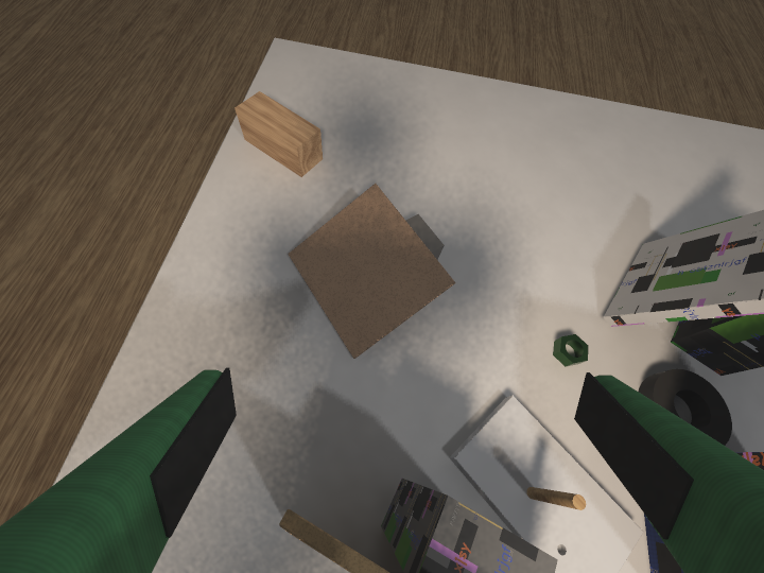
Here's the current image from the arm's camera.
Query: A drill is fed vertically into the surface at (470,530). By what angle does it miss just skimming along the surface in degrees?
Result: Around 90°
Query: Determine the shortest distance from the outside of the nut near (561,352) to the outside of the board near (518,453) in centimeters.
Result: Around 6.5 cm
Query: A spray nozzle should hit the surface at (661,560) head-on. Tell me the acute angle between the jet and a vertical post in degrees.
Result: Around 90°
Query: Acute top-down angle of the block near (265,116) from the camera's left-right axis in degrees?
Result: Around 36°
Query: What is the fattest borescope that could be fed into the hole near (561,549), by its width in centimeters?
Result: Around 0.7 cm
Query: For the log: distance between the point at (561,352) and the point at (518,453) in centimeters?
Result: Around 10.1 cm
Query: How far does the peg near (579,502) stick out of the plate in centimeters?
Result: Around 6.2 cm
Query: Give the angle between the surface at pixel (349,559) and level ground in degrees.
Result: Around 11°
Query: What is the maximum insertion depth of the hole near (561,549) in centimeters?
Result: Around 0.7 cm
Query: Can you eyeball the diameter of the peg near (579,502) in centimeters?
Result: Around 0.8 cm
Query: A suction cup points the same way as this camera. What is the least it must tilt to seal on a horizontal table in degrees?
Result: Around 26°
